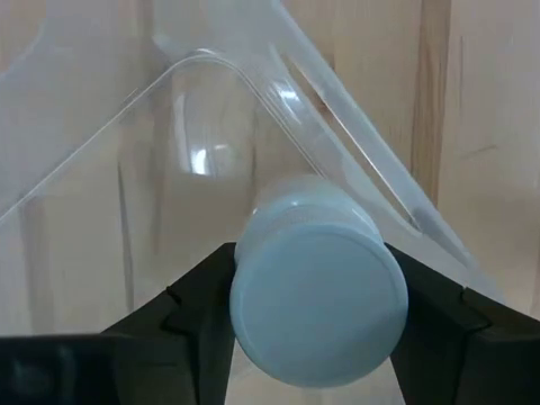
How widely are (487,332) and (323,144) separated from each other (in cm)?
10.4

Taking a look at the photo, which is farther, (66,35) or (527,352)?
(66,35)

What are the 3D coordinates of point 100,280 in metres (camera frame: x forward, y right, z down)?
(0.162, -0.074, 0.034)

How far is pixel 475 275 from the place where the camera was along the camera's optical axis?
0.157 m

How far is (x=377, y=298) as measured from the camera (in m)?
0.083

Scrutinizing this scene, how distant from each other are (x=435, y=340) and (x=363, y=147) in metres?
0.097

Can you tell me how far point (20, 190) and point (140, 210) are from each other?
0.051 meters

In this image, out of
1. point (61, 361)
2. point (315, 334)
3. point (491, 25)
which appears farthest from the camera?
point (491, 25)

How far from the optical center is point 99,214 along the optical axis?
0.157m

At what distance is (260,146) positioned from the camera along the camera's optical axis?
15.0 centimetres

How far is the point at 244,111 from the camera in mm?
149

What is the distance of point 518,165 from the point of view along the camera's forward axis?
149mm

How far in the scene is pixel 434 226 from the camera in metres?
0.156

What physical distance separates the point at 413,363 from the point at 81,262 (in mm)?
140

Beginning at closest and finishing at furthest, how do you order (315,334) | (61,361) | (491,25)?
(61,361)
(315,334)
(491,25)

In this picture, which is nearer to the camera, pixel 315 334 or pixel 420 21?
pixel 315 334

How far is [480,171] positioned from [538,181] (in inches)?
0.96

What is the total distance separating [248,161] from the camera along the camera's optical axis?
15.1 centimetres

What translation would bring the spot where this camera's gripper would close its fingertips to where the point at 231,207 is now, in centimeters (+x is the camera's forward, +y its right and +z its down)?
(4.6, -2.9, -1.6)

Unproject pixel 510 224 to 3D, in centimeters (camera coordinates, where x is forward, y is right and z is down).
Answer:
(15.3, 10.2, 0.9)

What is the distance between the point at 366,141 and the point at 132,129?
0.096m

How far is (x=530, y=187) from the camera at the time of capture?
0.492 ft

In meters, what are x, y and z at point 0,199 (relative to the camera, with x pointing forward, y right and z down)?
(0.158, -0.115, -0.001)

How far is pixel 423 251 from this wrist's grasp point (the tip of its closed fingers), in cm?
7.4

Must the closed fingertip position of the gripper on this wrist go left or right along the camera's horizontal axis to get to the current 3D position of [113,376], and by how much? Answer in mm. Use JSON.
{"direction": "left", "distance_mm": 28}

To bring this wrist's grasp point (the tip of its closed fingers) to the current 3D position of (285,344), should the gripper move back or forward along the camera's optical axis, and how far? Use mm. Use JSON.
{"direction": "back", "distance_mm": 23}

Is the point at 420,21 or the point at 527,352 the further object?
the point at 420,21
